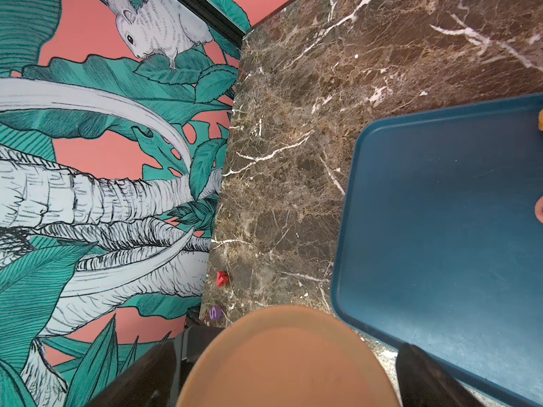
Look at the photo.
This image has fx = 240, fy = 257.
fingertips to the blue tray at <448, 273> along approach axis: 14.6 cm
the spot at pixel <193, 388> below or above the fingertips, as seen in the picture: below
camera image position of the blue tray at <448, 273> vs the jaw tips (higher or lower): higher
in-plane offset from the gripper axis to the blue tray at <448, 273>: 17.9 cm right, 8.0 cm down
